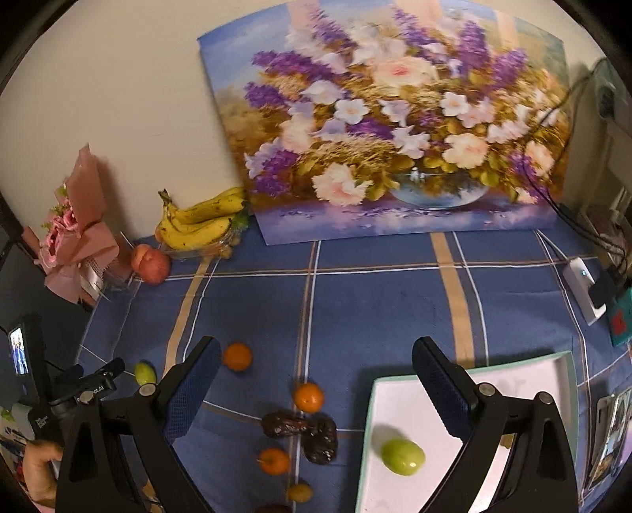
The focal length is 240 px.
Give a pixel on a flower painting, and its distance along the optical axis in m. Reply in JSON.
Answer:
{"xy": [391, 122], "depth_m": 0.269}

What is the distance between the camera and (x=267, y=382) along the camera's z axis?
28.8 centimetres

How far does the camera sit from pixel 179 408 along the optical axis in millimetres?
64

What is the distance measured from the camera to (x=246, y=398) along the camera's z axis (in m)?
0.279

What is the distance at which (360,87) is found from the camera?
24.2 cm

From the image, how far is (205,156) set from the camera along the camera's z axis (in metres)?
0.395

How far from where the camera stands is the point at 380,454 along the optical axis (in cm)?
20.5

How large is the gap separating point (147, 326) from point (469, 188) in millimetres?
625

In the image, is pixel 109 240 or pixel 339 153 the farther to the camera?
pixel 109 240

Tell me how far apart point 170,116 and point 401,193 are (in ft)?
1.435

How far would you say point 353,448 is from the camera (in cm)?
21.8

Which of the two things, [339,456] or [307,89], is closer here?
[339,456]

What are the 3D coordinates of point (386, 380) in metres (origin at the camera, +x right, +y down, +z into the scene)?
(0.077, 0.119, 0.237)

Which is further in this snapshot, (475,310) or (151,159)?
(151,159)

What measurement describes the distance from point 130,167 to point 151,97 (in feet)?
0.617

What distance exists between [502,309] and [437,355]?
276 millimetres

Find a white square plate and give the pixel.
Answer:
[525, 375]

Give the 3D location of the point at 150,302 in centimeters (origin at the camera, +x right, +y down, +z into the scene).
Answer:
(-34.9, 6.7, 42.5)

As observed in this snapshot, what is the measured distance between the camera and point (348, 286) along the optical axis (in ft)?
1.134
